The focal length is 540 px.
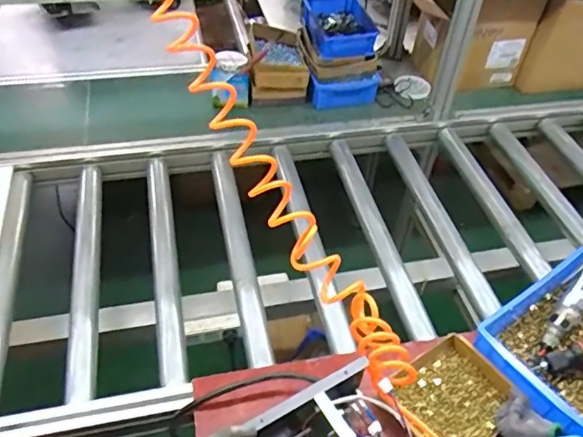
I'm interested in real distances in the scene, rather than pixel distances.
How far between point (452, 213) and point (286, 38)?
1.29 meters

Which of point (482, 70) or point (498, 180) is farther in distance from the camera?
point (498, 180)

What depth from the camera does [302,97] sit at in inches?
55.66

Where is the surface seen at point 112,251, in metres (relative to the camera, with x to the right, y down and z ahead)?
(-0.608, 0.114, 1.829)

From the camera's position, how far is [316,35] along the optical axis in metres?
1.45

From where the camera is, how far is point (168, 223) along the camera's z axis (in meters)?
1.12

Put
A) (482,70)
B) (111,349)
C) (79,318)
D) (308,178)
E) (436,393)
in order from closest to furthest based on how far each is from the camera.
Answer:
(436,393) < (79,318) < (111,349) < (482,70) < (308,178)

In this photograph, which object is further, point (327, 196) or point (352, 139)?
point (327, 196)

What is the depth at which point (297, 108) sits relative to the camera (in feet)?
4.55

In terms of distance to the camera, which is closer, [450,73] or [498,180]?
[450,73]

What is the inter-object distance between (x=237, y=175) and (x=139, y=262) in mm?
733

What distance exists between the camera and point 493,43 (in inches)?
55.94

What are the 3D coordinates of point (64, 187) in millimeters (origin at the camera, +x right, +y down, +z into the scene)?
(-564, -78, 1338)

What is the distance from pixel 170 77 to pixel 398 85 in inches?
24.55

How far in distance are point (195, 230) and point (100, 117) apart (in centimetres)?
82.0

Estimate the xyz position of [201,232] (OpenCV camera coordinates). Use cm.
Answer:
(-36.1, 5.8, 215.5)

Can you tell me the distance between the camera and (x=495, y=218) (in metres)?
1.25

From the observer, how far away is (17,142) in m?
1.35

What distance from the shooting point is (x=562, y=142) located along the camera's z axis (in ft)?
4.83

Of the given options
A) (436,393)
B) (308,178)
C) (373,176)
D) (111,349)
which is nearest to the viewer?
(436,393)

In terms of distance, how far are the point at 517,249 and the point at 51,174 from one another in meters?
1.09

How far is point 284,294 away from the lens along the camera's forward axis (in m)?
1.28

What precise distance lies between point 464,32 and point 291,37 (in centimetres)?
44.6
